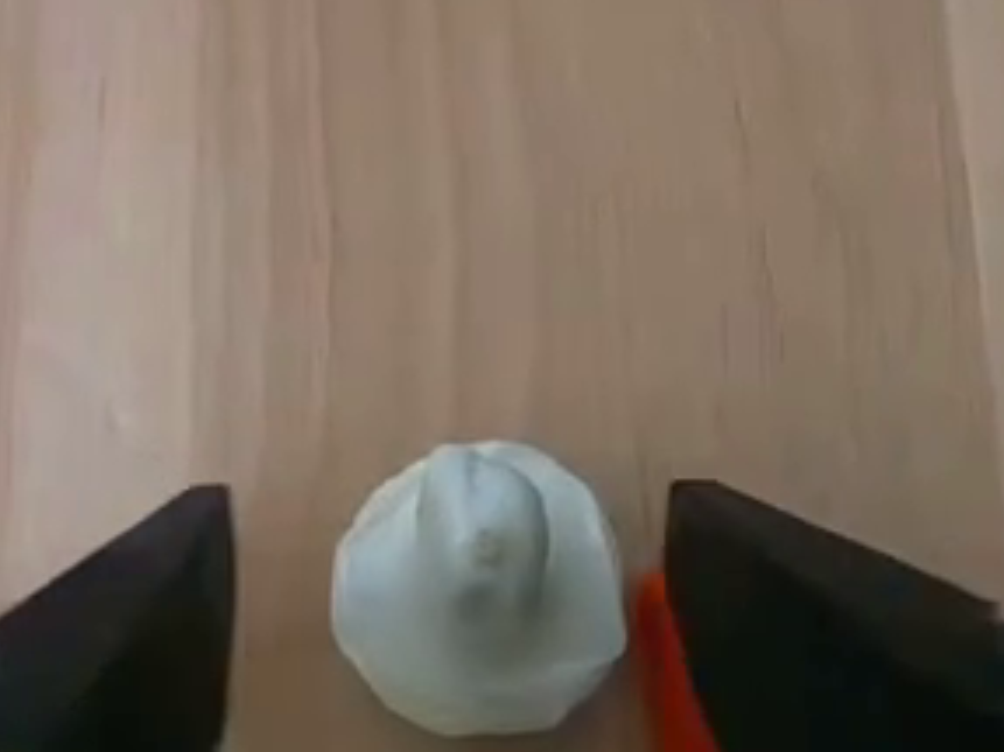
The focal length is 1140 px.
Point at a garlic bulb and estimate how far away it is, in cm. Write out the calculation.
Pixel: (474, 592)
Opposite edges: (468, 446), (485, 733)
Size in pixels = √((485 − 468)² + (733 − 446)²) = 288 px
Actual size ≈ 3.0 cm
Distance from the camera = focal length × actual size / size in pixels = 1140 × 3.0 / 288 = 11.9 cm
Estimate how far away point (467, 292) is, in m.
0.13
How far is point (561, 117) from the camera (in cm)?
13.6
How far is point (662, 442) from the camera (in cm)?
12.9
